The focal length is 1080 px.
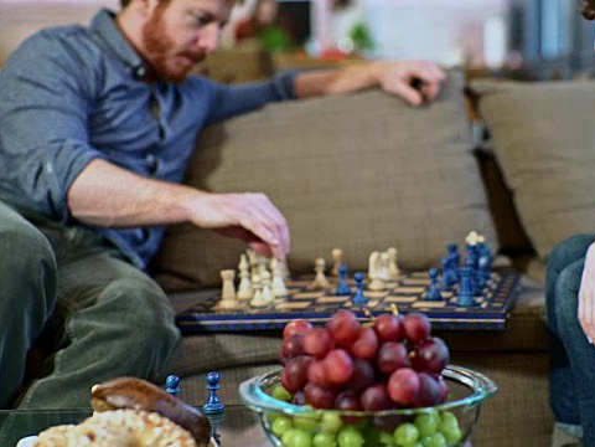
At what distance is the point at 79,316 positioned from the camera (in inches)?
72.8

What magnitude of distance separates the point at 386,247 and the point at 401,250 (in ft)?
0.11

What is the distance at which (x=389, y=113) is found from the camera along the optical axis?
8.45ft

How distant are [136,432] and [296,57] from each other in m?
5.75

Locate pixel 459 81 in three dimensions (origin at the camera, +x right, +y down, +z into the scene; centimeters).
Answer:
(40, -35, 268)

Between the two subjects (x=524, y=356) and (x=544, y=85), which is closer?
(x=524, y=356)

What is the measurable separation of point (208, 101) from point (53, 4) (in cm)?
633

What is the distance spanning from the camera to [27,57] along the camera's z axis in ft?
7.36

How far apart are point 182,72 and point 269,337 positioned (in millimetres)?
696

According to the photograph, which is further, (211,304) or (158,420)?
(211,304)

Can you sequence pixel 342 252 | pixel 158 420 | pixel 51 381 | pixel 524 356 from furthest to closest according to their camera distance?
pixel 342 252 > pixel 524 356 > pixel 51 381 > pixel 158 420

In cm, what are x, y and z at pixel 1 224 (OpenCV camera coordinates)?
(-49, 0, 181)

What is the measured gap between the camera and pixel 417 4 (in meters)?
9.06

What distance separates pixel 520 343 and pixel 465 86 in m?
0.93

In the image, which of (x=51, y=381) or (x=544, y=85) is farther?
(x=544, y=85)

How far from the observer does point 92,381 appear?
1.78m

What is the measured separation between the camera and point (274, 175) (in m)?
2.50

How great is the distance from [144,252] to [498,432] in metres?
0.86

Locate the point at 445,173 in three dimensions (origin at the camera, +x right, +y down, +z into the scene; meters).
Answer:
(0.35, -0.12, 2.51)

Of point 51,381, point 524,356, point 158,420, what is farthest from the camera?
point 524,356

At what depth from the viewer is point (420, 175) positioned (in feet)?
8.21

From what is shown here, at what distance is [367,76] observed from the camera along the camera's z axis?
8.67 feet

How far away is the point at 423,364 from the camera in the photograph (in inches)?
39.9
